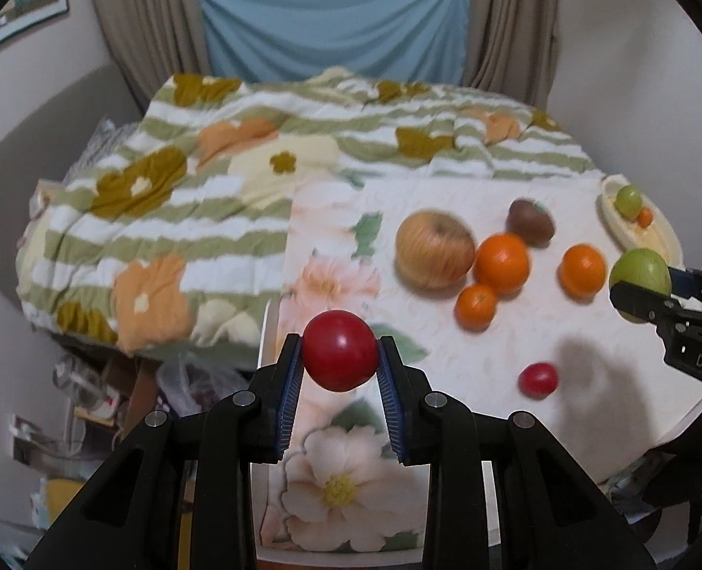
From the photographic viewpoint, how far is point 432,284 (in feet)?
0.806

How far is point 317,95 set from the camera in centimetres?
80.2

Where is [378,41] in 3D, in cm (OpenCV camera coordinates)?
(14.7, -118.0, 107.9)

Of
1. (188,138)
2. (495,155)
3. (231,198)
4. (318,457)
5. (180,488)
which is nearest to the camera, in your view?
(180,488)

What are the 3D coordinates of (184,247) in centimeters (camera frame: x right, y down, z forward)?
(-35.7, -7.6, 56.2)

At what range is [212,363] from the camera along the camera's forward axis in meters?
0.550

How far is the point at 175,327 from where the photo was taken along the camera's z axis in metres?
0.489

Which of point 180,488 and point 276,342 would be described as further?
point 276,342

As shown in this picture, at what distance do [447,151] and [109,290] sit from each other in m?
0.870

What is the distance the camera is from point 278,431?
0.068 m

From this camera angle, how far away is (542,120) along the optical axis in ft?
2.908

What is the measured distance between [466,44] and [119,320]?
1.729 metres

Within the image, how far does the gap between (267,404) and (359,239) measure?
0.247 metres

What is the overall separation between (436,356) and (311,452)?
0.411 ft

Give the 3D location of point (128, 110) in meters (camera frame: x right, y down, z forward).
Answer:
(-1.069, -0.827, 0.931)

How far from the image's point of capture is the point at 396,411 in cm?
7.6

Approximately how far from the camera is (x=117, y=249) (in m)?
0.544

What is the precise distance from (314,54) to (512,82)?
1029 mm

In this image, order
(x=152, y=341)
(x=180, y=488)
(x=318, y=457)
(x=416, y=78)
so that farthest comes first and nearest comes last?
(x=416, y=78)
(x=152, y=341)
(x=318, y=457)
(x=180, y=488)

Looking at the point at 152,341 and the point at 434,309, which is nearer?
the point at 434,309

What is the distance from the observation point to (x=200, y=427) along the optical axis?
67 mm

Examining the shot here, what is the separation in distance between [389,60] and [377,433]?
5.166 feet

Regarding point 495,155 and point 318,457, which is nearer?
point 318,457
